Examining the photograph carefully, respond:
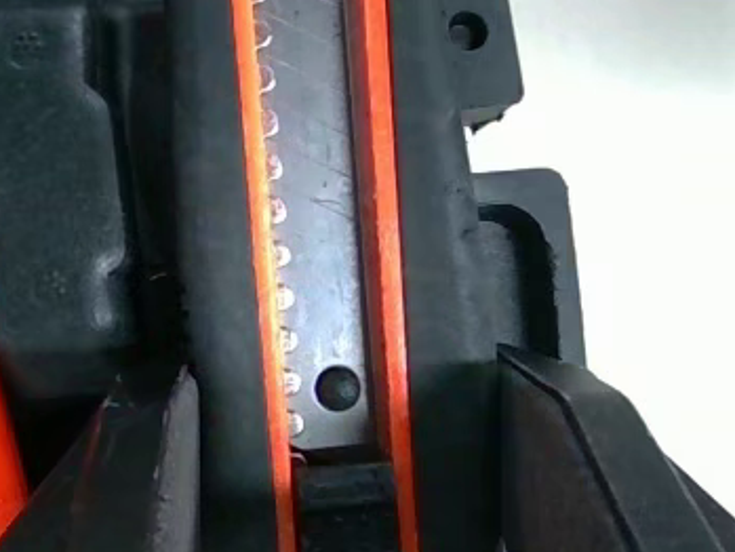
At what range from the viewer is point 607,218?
0.139 meters

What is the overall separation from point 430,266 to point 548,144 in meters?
0.046

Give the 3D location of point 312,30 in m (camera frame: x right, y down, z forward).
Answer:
(-0.007, -0.030, 0.106)

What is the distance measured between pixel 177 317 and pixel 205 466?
18mm

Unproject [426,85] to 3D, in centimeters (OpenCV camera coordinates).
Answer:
(0.7, -2.3, 10.4)

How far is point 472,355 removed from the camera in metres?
0.101

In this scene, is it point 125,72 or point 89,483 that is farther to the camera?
point 125,72

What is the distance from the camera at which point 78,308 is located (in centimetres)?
9.3

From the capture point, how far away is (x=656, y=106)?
14.5cm

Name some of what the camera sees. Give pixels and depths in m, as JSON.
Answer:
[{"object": "utility knife", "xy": [319, 247], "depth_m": 0.103}]

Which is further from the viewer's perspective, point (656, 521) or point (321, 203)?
point (321, 203)

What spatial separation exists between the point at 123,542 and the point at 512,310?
6.0 cm

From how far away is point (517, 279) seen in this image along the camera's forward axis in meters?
0.109

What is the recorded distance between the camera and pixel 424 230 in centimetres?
10.2

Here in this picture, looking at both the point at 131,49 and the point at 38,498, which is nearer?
the point at 38,498

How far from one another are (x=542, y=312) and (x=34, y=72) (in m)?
0.068

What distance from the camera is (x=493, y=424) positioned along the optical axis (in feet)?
0.331

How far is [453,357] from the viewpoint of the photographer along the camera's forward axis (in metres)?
0.101
